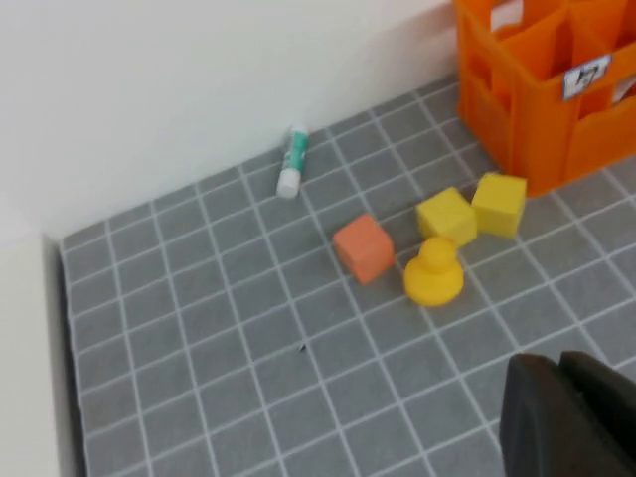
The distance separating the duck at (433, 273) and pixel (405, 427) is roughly 120 mm.
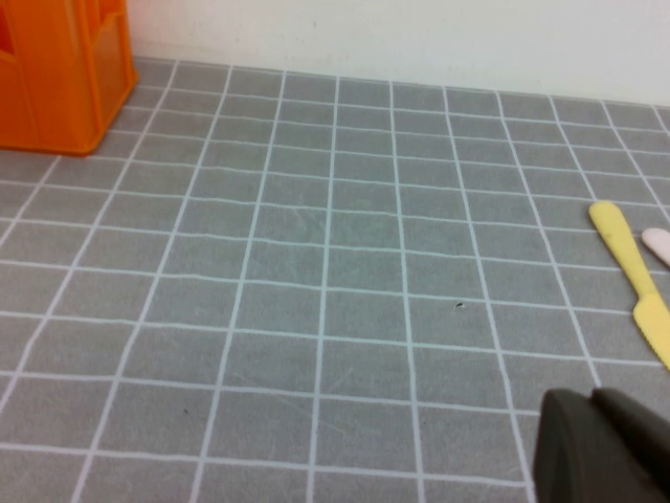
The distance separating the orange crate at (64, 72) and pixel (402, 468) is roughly 302 mm.
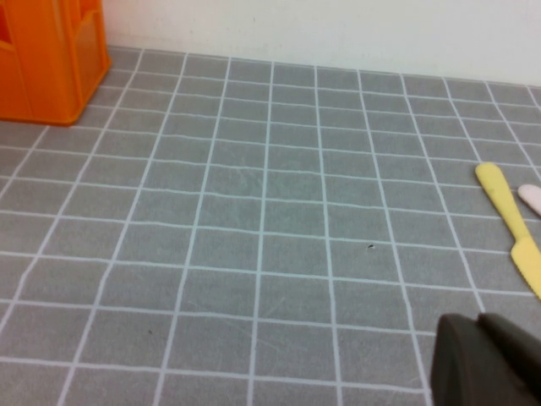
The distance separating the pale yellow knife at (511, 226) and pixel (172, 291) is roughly 252 mm.
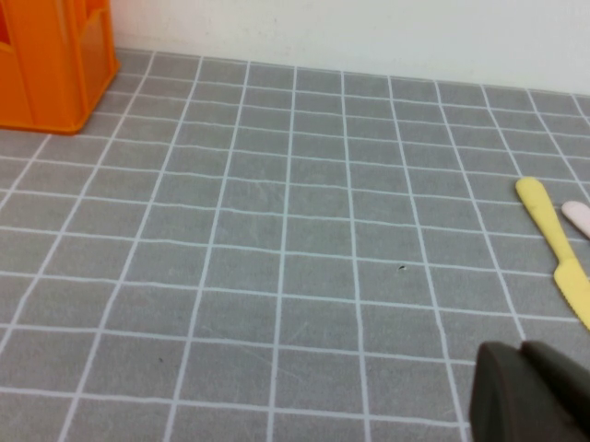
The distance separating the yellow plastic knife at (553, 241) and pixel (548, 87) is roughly 234 mm.
